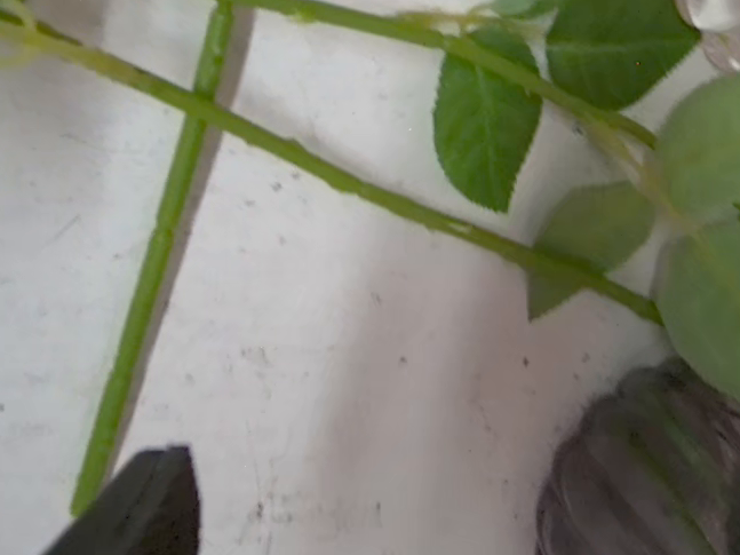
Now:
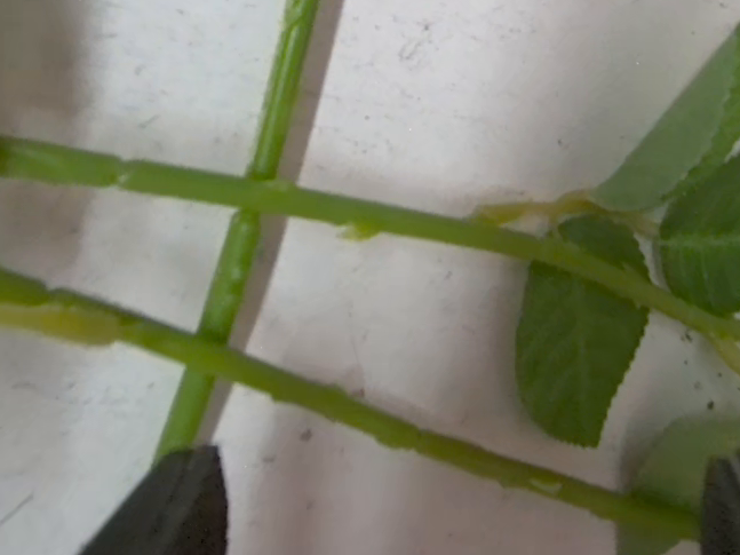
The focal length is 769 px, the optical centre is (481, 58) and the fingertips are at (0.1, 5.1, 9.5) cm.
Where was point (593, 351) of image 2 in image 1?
[496, 132]
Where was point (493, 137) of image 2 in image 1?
out of view
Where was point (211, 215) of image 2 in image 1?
[197, 12]
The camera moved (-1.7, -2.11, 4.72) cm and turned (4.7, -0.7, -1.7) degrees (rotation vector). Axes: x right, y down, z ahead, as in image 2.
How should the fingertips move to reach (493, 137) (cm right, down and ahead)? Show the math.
Same point in image 1: out of view, so can't triangulate
Depth by eye ≈ 14.8 cm
Right of the camera = (x - centre x) * depth / focal length = (493 - 481) * 14.8 / 769 = 0.2 cm
Down from the camera = (y - centre y) * depth / focal length = (137 - 58) * 14.8 / 769 = 1.5 cm
Offset = (right, down, depth) - fingertips = (0.2, 1.5, 14.8) - (0.1, 5.1, 9.5) = (0.1, -3.6, 5.3) cm
Between the fingers? no
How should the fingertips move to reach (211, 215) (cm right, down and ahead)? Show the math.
Same point in image 1: (197, 12)
Lens distortion: small, but non-square pixels can throw off triangulation
Depth by eye ≈ 12.8 cm
Right of the camera ≈ -4.5 cm
Down from the camera ≈ 2.4 cm
Offset = (right, down, depth) - fingertips = (-4.5, 2.4, 12.8) - (0.1, 5.1, 9.5) = (-4.6, -2.7, 3.3) cm
Between the fingers? no
